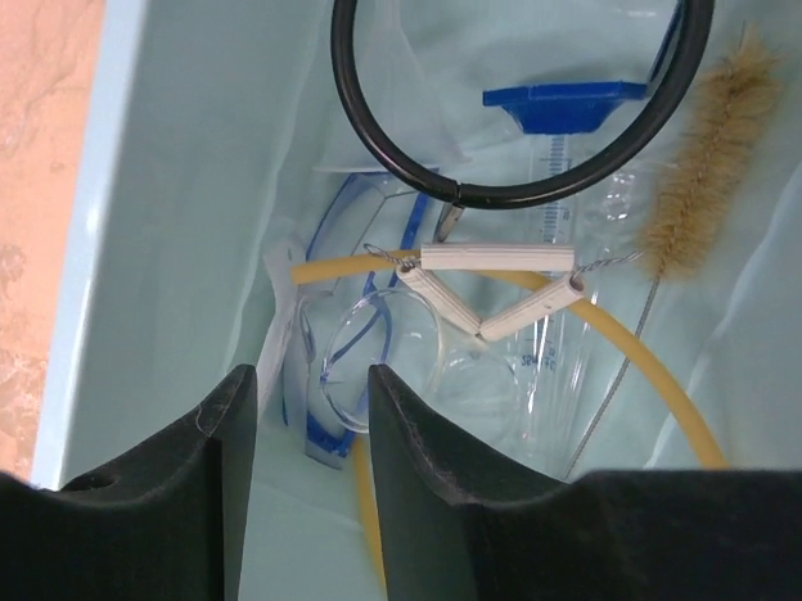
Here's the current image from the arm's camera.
the brush at (737, 90) approach depth from the fingertips: 113 mm
the brush at (737, 90) lateral position vs fingertips: 158 mm right
